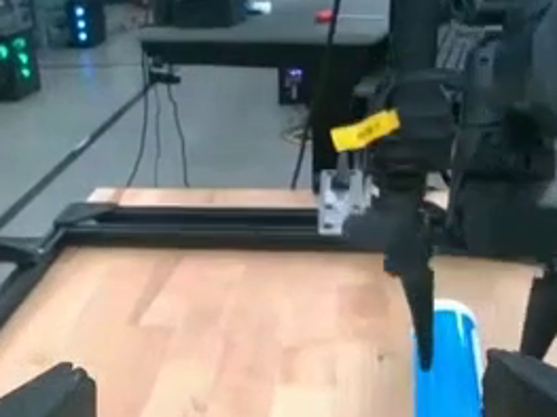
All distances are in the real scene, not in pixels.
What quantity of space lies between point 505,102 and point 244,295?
34.2 centimetres

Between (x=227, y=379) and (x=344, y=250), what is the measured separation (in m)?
0.249

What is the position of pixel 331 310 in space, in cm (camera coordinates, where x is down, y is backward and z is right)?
(9.4, -63.0, 4.7)

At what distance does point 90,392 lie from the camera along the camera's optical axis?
0.097 m

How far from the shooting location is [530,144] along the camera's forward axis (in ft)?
1.328

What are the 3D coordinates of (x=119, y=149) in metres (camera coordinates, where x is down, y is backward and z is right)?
(-0.337, -3.880, -0.912)

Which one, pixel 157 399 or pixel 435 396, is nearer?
pixel 435 396

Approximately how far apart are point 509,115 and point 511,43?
43 millimetres

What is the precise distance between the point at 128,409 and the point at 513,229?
29.9 cm

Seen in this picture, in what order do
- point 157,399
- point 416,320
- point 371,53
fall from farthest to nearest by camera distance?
point 371,53 → point 157,399 → point 416,320

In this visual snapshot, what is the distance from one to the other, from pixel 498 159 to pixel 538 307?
96mm

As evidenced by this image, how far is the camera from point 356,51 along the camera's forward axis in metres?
1.026

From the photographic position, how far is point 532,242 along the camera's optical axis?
0.410 m

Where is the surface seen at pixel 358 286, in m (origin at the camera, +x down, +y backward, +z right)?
(0.076, -0.668, 0.076)

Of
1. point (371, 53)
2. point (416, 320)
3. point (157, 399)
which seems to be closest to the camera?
point (416, 320)

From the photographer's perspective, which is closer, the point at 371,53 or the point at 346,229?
the point at 346,229

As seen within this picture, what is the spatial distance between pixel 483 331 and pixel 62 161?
3459 millimetres

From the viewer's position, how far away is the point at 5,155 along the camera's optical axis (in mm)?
3901

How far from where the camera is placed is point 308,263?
2.352ft

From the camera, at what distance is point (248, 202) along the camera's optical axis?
0.847m

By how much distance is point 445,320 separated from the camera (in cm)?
52.5

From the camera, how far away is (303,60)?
3.982ft
